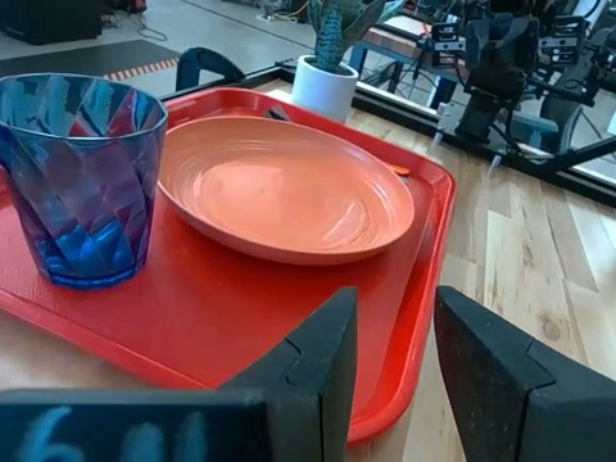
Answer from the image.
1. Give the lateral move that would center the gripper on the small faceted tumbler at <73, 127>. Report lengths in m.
0.194 to the left
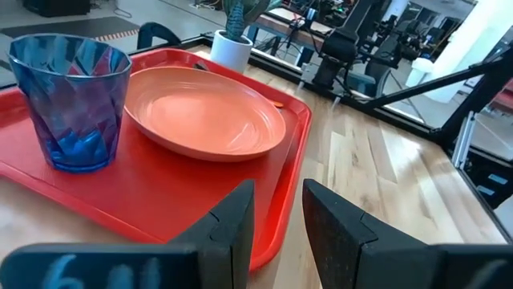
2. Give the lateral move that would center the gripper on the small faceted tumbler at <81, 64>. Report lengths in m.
0.188 to the left
